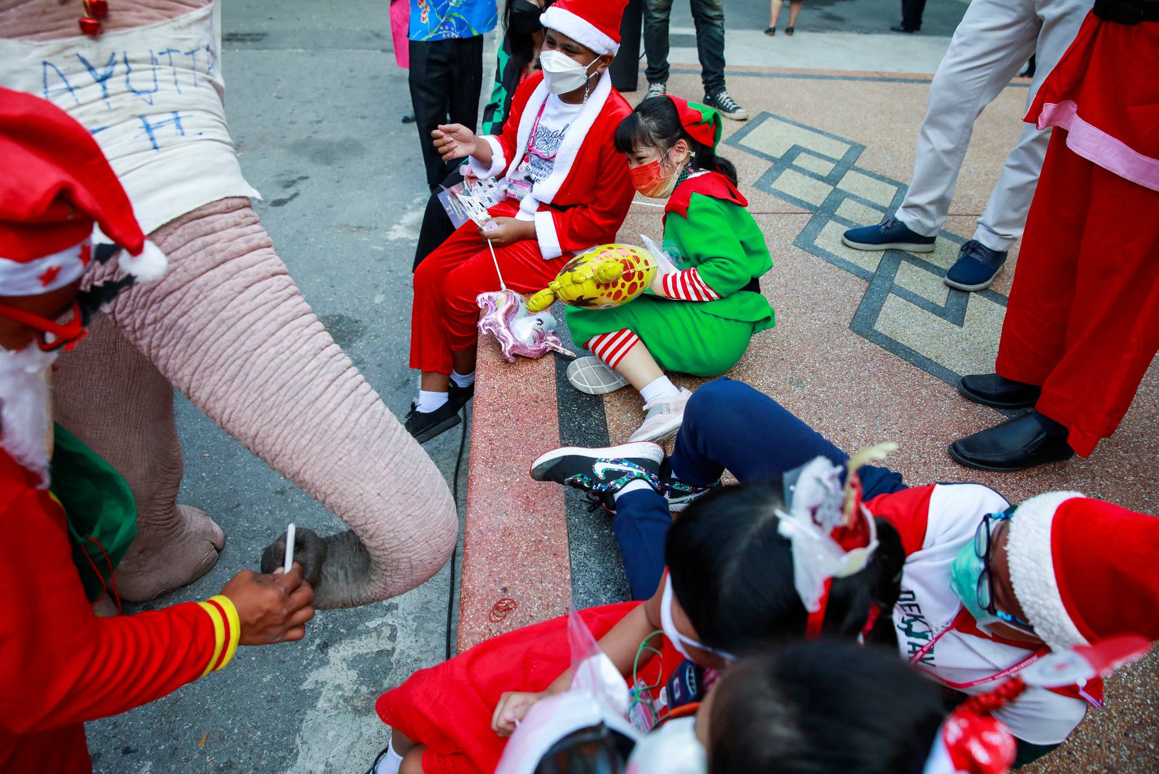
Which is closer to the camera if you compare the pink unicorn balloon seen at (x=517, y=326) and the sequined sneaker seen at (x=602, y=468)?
The sequined sneaker.
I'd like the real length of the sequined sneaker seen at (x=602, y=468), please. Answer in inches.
9.2 in.
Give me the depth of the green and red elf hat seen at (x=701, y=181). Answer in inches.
71.0 in.
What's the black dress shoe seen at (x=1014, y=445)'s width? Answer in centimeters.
9.6 cm.
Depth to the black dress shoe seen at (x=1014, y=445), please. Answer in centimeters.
168.3 cm.
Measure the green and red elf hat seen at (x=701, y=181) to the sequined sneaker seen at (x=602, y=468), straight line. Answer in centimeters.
64.4 cm.
